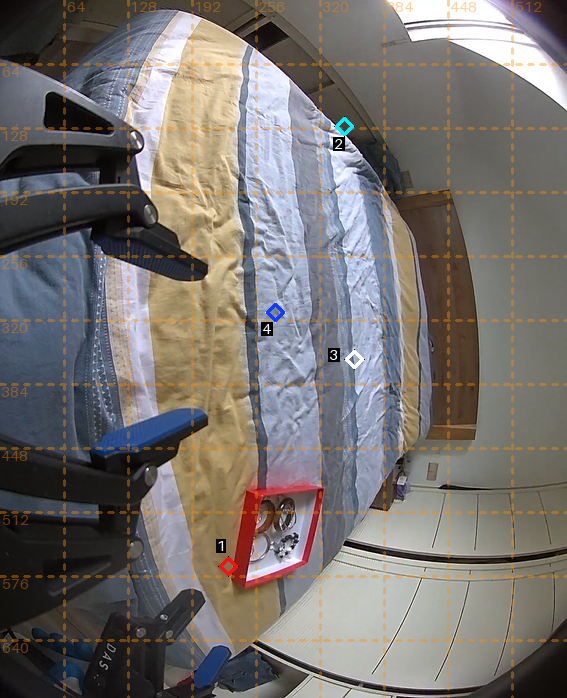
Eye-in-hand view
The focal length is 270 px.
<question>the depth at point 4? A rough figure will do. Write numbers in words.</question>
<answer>nineteen inches</answer>
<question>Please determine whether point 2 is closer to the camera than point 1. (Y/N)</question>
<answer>N</answer>
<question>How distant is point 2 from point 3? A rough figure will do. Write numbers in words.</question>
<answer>sixty-six inches</answer>
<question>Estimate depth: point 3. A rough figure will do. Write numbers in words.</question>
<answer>thirty-one inches</answer>
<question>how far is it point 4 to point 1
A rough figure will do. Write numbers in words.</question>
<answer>nineteen inches</answer>
